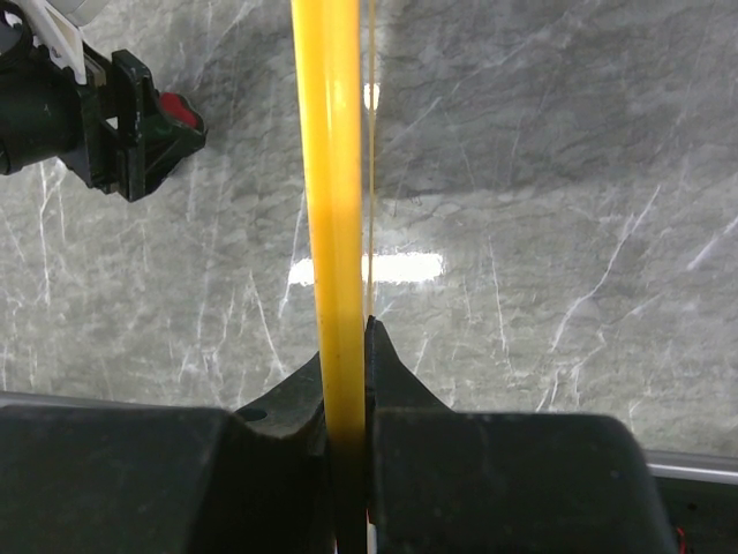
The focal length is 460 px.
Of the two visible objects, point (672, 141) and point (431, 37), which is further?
point (431, 37)

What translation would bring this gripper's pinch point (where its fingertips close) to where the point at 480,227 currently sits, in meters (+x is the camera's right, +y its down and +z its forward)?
(0.079, -0.052, 0.174)

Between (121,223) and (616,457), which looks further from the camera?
(121,223)

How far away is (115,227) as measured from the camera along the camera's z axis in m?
0.433

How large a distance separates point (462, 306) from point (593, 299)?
9.1 cm

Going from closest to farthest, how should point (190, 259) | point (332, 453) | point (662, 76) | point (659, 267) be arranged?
point (332, 453), point (662, 76), point (659, 267), point (190, 259)

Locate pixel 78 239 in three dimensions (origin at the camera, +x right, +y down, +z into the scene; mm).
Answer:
(-303, -36, 454)

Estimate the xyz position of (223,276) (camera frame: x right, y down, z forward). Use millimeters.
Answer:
(-140, 2, 409)

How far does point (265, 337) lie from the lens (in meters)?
0.414

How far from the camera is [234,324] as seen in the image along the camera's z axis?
16.58 inches

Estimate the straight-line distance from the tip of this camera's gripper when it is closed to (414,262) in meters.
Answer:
0.203

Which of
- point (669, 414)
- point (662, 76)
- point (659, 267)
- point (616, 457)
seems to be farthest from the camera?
point (669, 414)

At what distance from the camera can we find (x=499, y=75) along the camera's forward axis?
11.48 inches

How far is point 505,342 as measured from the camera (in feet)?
1.125

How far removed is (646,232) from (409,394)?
270mm

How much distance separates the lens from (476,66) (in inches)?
11.58

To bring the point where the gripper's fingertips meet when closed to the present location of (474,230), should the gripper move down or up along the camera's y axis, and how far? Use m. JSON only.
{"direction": "up", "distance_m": 0.050}

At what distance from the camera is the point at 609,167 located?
0.942ft

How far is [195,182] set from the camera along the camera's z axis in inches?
15.33

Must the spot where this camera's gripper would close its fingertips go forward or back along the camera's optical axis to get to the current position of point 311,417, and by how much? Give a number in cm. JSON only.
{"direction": "back", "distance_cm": 7.5}

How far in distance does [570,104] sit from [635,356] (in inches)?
7.01

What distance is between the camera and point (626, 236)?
29.5 cm

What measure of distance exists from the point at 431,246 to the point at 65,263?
1.282 feet

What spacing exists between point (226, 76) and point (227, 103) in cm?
2.0

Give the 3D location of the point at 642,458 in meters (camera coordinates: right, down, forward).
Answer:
(0.019, 0.013, 0.032)

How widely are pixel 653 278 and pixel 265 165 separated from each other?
0.967ft

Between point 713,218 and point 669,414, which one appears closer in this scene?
point 713,218
